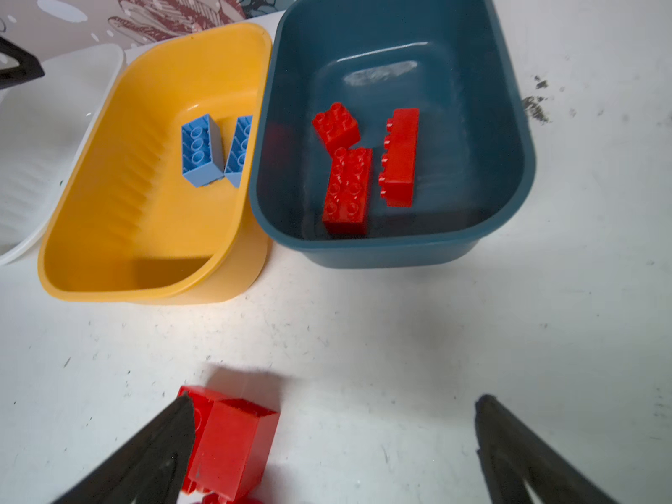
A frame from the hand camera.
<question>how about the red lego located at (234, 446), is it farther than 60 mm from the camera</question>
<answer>yes</answer>
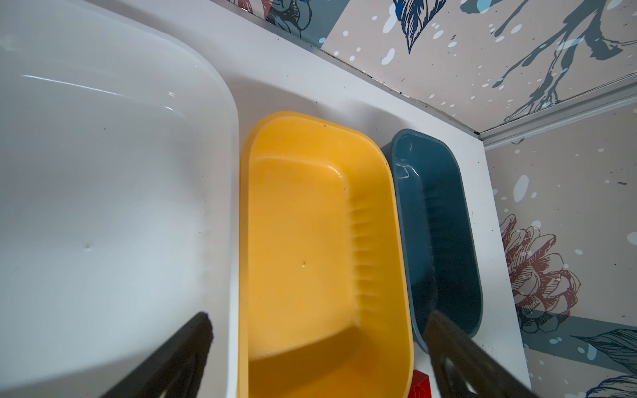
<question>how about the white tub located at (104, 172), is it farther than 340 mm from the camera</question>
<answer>no</answer>
